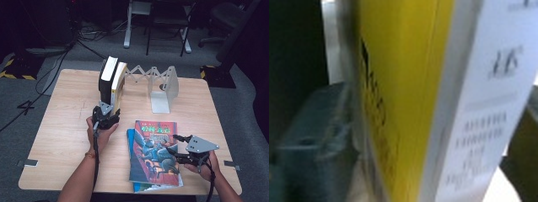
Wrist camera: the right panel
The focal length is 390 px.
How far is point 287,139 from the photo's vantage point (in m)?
0.077

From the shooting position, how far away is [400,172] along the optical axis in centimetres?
9.0

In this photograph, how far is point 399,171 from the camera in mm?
91

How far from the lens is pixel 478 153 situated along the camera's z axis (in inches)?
2.59

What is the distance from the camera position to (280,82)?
9.7cm

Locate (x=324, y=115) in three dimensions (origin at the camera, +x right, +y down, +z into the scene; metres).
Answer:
(-0.017, 0.003, 0.084)

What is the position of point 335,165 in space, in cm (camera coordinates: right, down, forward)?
(-1.4, 1.3, 7.6)

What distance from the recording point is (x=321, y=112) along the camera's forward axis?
86 millimetres

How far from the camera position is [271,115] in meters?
0.103

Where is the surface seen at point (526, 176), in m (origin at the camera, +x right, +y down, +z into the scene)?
(0.029, 0.018, 0.089)

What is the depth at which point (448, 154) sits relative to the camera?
0.220 ft

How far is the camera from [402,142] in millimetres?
84

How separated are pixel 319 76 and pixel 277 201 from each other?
0.035 metres
